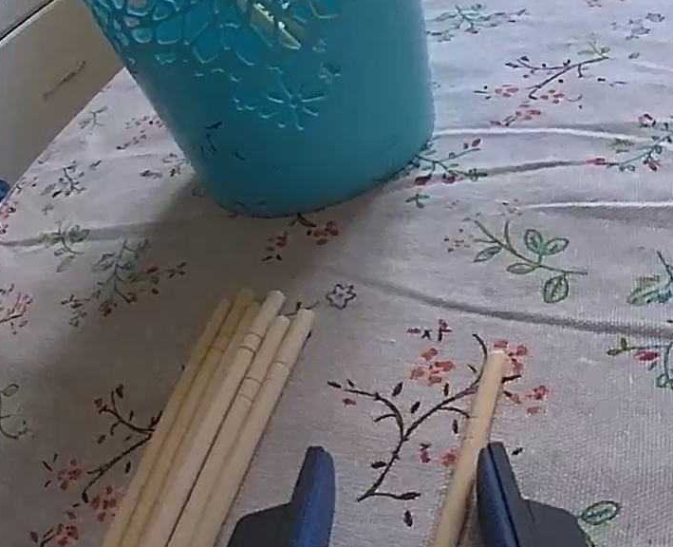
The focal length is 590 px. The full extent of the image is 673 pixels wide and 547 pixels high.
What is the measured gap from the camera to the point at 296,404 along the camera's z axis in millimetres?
156

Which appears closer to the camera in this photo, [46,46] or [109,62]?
[46,46]

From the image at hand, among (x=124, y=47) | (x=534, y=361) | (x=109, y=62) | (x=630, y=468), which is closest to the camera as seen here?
(x=630, y=468)

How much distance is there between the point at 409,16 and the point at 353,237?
0.079 m

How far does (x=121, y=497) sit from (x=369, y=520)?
75 mm

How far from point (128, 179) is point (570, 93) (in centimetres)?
20.8

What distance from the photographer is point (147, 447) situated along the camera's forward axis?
0.160 meters

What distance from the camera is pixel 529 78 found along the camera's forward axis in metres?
0.233

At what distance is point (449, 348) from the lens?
0.503 ft

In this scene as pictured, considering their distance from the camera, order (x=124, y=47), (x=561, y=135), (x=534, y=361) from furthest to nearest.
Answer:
(x=561, y=135)
(x=124, y=47)
(x=534, y=361)

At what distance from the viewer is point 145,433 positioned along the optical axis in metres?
0.165

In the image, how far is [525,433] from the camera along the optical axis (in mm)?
128

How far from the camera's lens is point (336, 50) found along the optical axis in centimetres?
17.2

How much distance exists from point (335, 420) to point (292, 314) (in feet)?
0.139

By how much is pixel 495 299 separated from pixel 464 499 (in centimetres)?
5.9

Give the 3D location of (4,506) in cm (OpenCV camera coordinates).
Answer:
(-11.3, 7.3, 16.1)

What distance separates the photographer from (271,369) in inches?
6.49

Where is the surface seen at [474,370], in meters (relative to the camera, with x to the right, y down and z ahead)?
(0.035, 0.025, 0.146)

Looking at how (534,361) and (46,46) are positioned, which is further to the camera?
(46,46)

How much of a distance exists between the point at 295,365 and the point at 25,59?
1.265 metres

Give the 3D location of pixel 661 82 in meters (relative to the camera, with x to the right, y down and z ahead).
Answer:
(0.131, -0.083, 0.207)

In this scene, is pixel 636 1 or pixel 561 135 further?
pixel 636 1

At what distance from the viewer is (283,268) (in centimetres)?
19.6
